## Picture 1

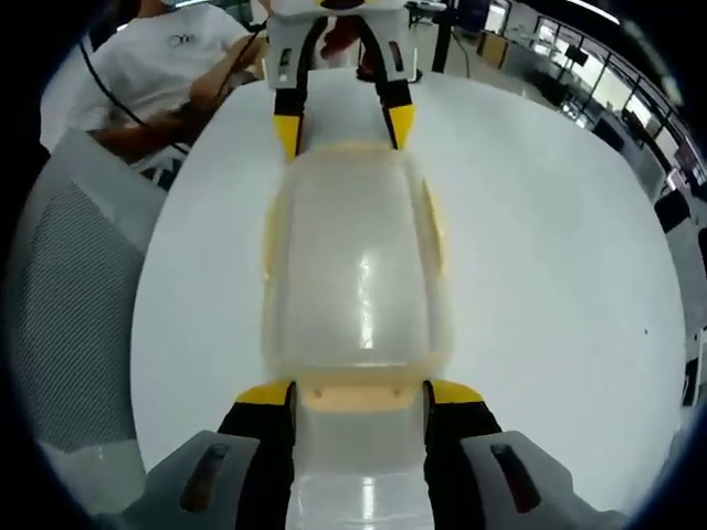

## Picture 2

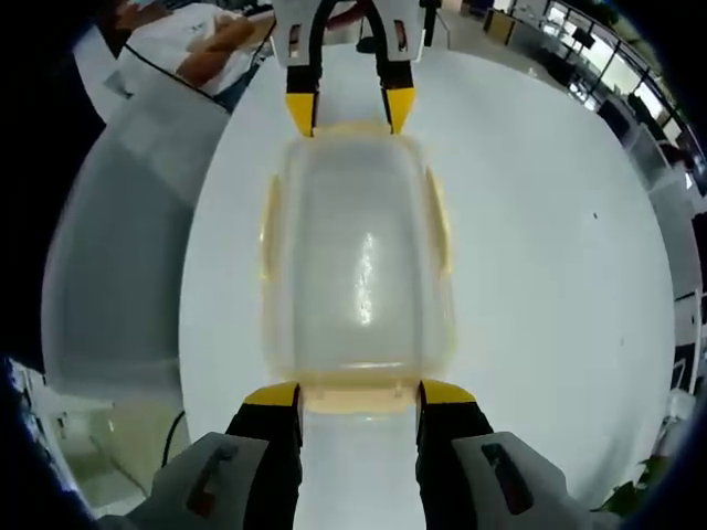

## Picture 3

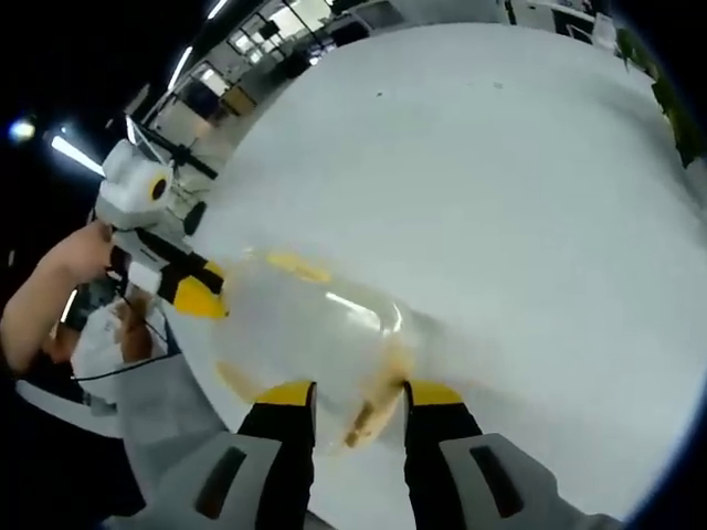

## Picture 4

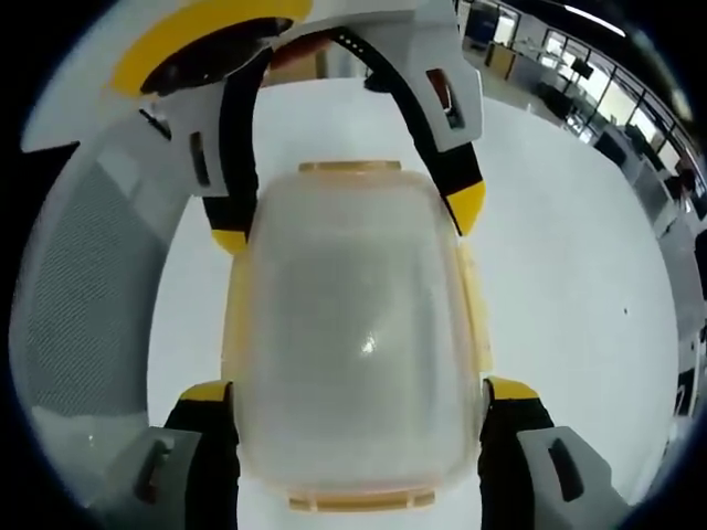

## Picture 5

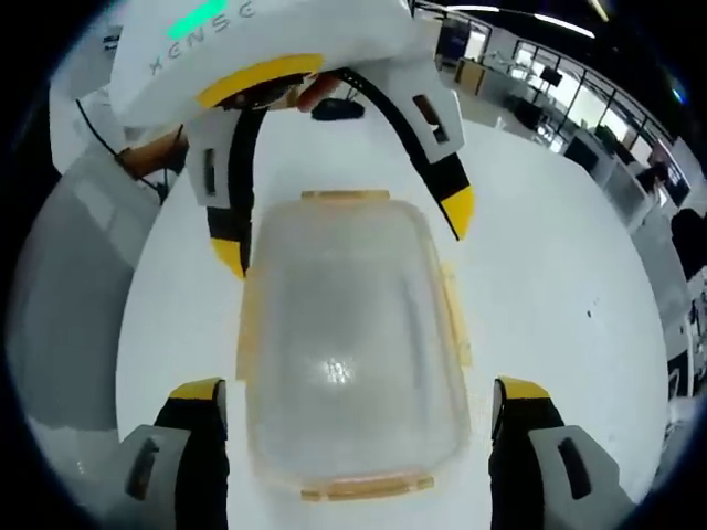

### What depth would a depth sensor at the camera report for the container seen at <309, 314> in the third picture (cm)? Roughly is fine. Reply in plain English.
22 centimetres.

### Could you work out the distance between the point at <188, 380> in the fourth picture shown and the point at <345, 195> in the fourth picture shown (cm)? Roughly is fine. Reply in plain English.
About 20 centimetres.

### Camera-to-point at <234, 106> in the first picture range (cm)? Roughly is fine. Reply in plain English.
That's 25 centimetres.

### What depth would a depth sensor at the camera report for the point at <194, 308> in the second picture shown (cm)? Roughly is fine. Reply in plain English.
It's roughly 21 centimetres from the lens.

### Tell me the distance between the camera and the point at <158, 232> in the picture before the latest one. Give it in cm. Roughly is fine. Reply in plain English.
About 20 centimetres.

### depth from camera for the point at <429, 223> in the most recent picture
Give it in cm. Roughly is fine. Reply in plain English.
I'd say 25 centimetres.

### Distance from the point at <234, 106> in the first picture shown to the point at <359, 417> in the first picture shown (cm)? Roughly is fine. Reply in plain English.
Looks like 40 centimetres.

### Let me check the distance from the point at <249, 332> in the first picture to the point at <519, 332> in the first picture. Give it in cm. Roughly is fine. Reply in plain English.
roughly 18 centimetres

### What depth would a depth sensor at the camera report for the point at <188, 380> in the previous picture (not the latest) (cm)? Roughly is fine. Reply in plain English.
It's 14 centimetres away.

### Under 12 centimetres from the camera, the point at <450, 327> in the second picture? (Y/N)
N

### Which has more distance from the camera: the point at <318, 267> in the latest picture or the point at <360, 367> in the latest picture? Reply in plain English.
My answer is the point at <318, 267> in the latest picture.

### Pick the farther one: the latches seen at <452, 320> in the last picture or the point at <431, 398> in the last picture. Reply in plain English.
The more distant is the latches seen at <452, 320> in the last picture.

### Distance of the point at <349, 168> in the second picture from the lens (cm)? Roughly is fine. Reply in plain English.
Maybe 20 centimetres.

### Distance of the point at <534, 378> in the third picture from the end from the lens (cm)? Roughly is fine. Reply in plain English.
I'd say 13 centimetres.

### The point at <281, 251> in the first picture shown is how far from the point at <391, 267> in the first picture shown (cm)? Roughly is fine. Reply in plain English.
Just about 7 centimetres.

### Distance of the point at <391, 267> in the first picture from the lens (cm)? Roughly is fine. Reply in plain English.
14 centimetres.

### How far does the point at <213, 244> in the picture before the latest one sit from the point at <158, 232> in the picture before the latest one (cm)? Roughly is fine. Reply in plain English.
approx 10 centimetres

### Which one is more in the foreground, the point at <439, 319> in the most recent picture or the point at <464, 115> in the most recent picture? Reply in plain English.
That's the point at <439, 319> in the most recent picture.

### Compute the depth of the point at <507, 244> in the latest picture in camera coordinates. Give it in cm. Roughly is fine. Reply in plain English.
24 centimetres.

